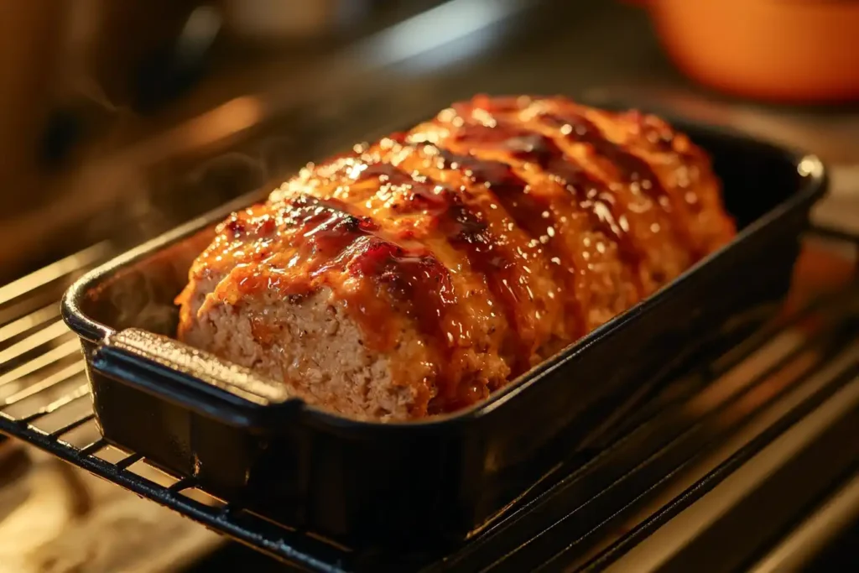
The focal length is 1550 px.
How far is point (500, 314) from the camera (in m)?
0.50
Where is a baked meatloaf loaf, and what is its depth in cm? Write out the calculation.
Pixel: (452, 255)
Endpoints: (181, 336), (714, 178)
Size in the image = √((714 - 181)² + (336 - 178)²) = 556 px
Physical size ≈ 18.4 cm
Depth = focal length · physical size / size in the image = 1550 · 18.4 / 556 = 51.3 cm
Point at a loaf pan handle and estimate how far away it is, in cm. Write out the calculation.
Pixel: (195, 380)
Endpoints: (98, 347), (297, 416)
Size in the image = √((297 - 98)² + (416 - 347)²) = 211 px
Physical size ≈ 6.0 cm
Depth = focal length · physical size / size in the image = 1550 · 6.0 / 211 = 44.1 cm
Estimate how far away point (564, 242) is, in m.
0.53
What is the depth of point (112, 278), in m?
0.52
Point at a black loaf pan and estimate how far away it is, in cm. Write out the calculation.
Pixel: (434, 451)
Endpoints: (109, 440), (784, 291)
Size in the image = √((784 - 109)² + (440 - 291)²) = 691 px
Physical size ≈ 20.9 cm
Depth = focal length · physical size / size in the image = 1550 · 20.9 / 691 = 46.9 cm
